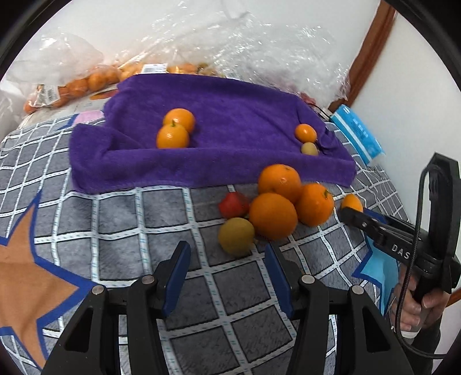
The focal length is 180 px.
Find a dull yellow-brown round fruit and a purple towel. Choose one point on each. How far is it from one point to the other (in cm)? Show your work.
Dull yellow-brown round fruit: pixel (236, 234), depth ≈ 12.5 cm
Purple towel: pixel (244, 132), depth ≈ 22.8 cm
Difference across the image ≈ 11.8 cm
Depth difference = 22.8 − 12.5 = 10.3 cm
Distance = √(difference across the image² + depth difference²) = √(11.8² + 10.3²) = 15.7 cm
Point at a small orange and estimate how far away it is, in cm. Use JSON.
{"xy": [279, 178], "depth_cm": 14.8}
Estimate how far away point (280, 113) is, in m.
0.304
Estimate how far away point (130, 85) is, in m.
0.183
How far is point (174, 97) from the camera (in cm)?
23.2
